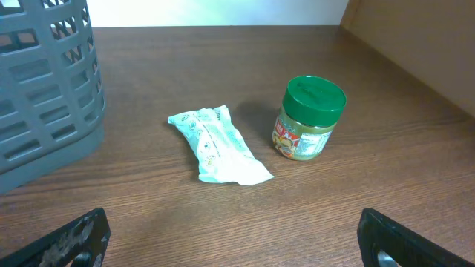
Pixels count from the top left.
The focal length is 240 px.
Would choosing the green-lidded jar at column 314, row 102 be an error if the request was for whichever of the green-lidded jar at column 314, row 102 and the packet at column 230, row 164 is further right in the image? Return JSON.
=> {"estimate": "no"}
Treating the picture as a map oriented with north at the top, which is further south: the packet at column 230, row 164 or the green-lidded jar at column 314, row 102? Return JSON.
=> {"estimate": "the packet"}
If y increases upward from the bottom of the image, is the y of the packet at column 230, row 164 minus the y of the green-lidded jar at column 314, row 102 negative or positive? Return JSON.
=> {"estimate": "negative"}
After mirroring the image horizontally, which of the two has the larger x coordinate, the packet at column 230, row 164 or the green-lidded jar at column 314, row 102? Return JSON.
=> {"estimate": "the packet"}
